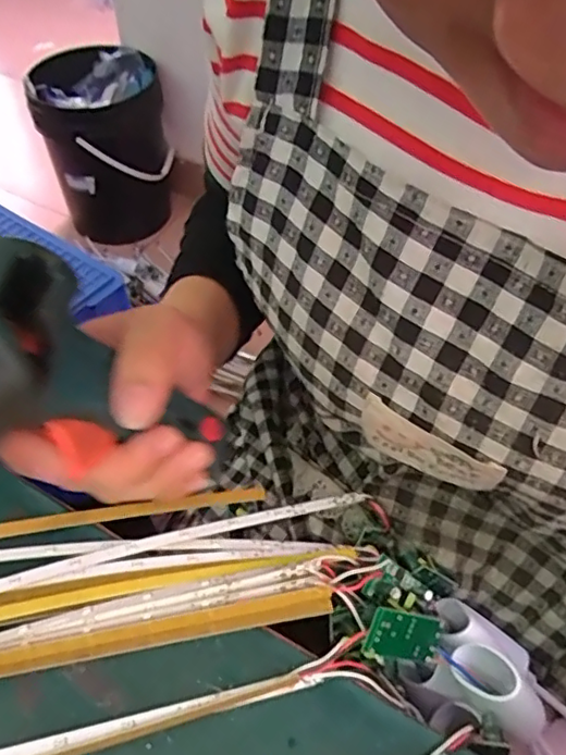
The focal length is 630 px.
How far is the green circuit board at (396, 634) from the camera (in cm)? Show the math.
Edges: (368, 629), (437, 643)
Physical size ≈ 3.0 cm
Apparent size = √((437 − 368)² + (643 − 629)²) = 70 px
Distance from the camera = focal length × physical size / apparent size = 630 × 3.0 / 70 = 27.0 cm
